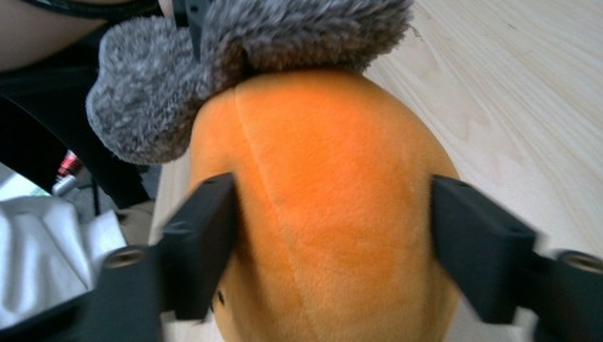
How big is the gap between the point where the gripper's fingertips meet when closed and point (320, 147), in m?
0.021

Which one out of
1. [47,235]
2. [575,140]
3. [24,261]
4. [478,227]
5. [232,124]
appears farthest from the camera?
[47,235]

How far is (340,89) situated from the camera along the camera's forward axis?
11.2 centimetres

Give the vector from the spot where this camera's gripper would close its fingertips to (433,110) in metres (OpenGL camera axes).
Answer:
(0.096, 0.055, -0.133)

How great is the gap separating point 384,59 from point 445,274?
0.260 metres

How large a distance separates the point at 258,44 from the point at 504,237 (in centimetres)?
9.2

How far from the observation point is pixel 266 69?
116mm

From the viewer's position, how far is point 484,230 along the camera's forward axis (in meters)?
0.069

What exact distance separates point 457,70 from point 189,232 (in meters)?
0.281

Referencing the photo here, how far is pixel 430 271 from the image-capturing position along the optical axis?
0.084 m

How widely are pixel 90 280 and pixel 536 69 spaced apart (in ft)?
1.379

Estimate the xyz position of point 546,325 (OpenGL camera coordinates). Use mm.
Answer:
(48, -30, -60)

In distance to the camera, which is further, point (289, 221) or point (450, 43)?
point (450, 43)

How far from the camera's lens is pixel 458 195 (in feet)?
0.262

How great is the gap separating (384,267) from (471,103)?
21.5 centimetres

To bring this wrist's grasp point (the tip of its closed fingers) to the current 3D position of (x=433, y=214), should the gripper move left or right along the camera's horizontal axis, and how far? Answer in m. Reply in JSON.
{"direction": "right", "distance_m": 0.029}

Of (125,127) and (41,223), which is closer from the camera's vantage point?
(125,127)

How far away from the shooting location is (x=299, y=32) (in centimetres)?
10.6

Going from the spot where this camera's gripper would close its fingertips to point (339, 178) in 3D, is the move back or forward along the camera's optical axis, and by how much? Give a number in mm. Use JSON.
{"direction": "back", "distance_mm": 31}

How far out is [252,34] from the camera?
0.346 ft

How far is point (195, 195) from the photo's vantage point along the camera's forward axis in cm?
7.9

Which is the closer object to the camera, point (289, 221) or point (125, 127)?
point (289, 221)

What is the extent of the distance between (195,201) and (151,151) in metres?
0.081

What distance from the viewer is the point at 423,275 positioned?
8.0 centimetres

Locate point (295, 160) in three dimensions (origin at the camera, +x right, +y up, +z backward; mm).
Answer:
(-2, 3, -86)

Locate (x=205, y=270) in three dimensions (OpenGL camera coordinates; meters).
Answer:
(-0.021, -0.022, -0.068)

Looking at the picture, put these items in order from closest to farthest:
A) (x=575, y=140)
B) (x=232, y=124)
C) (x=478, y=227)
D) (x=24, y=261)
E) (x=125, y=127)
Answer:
(x=478, y=227), (x=232, y=124), (x=125, y=127), (x=575, y=140), (x=24, y=261)
